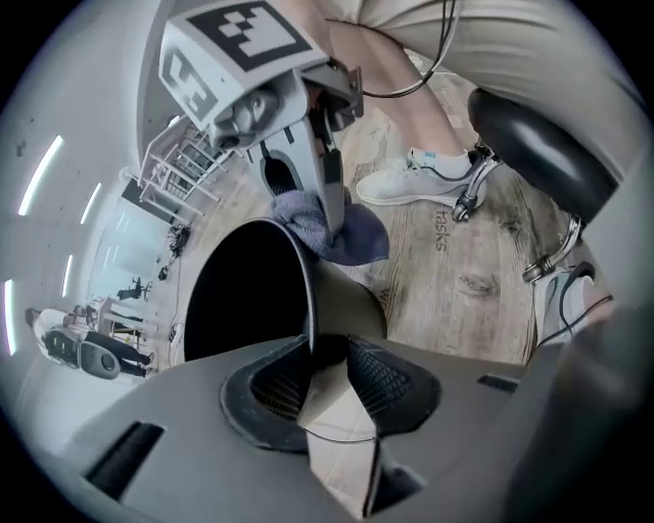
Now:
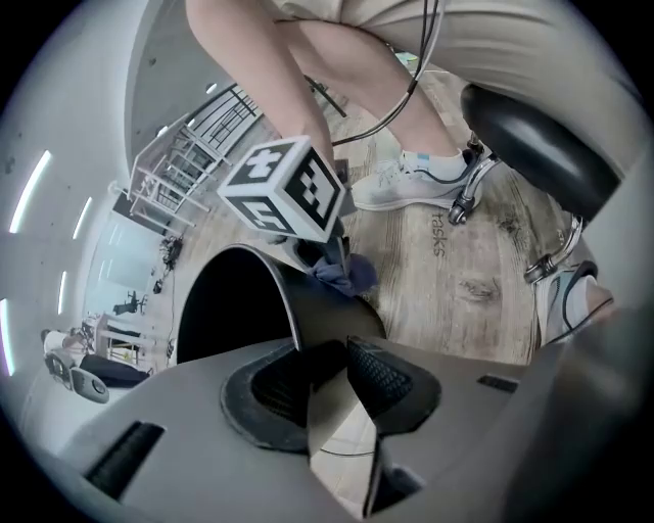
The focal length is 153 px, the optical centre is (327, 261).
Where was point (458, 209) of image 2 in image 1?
[461, 207]
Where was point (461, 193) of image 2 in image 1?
[464, 192]
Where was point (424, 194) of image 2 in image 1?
[430, 191]
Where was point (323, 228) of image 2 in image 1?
moved
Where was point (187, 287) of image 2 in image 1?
[194, 273]
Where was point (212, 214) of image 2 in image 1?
[221, 203]
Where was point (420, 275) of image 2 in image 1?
[422, 267]
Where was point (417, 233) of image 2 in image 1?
[421, 228]
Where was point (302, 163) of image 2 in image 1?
moved
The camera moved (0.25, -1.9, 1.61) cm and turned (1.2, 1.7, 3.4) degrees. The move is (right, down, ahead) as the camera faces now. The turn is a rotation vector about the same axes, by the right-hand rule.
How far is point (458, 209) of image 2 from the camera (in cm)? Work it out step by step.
Match in image 1: (461, 207)
Lens distortion: too large to triangulate
Depth ~ 24.2 cm
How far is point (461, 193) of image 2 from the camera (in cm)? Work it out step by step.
Match in image 1: (464, 192)
Lens distortion: too large to triangulate
Depth ~ 22.8 cm
